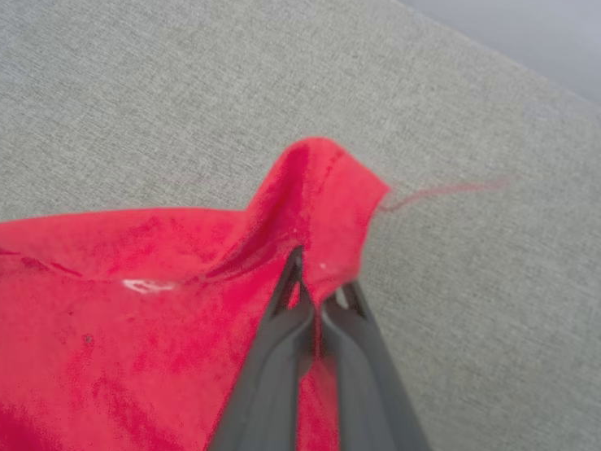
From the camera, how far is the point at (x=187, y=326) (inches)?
around 6.4 inches

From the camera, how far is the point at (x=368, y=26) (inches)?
around 9.0 inches

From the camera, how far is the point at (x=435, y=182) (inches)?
around 7.8 inches

